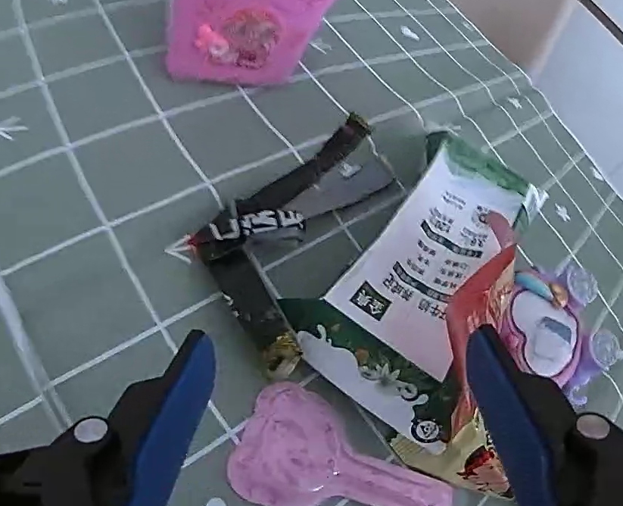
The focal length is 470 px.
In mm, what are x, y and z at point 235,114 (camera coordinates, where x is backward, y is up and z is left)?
(-231, 71, 40)

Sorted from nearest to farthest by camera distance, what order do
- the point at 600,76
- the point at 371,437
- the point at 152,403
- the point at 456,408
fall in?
the point at 152,403 < the point at 456,408 < the point at 371,437 < the point at 600,76

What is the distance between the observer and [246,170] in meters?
0.217

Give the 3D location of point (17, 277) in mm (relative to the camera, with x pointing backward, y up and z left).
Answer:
(-155, -11, 114)

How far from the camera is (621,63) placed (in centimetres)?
78.0

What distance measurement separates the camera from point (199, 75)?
22.4 cm

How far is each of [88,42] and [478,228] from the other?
228mm

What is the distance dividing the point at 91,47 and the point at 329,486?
244 millimetres

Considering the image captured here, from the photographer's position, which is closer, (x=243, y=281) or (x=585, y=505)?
(x=585, y=505)

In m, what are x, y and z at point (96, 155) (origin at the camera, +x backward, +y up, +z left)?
(-0.191, 0.042, 0.098)

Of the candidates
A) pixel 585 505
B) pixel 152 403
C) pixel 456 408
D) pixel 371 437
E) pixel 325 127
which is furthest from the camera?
pixel 325 127

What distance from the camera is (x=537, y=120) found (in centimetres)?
35.3

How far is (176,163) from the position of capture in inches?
8.06

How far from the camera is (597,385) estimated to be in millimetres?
242

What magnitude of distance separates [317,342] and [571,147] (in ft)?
1.058

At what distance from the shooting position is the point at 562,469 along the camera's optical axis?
66 mm

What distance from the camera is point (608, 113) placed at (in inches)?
33.80

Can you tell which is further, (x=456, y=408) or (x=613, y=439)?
(x=456, y=408)

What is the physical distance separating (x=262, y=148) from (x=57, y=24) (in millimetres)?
145

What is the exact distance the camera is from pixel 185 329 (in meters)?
0.174

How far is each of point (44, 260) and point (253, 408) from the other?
10.0 centimetres

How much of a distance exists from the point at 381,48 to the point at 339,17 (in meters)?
0.040
